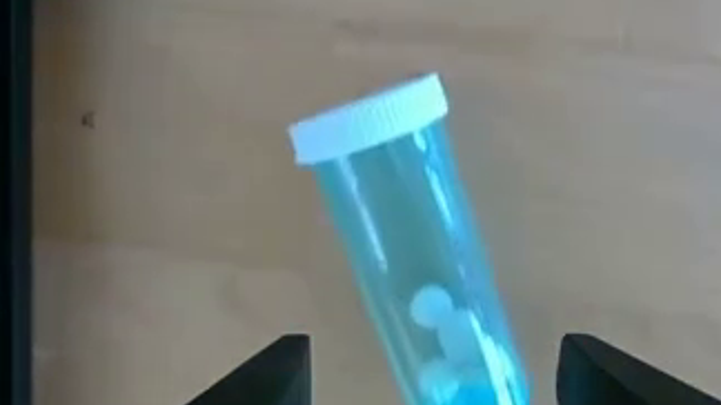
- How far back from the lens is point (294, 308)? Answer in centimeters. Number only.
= 14.6
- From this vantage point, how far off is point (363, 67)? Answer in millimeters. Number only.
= 137
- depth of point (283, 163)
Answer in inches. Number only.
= 5.6
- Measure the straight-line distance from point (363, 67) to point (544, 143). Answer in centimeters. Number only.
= 3.6
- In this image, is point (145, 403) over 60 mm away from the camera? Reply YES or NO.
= YES
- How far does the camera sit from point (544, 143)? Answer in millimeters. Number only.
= 135
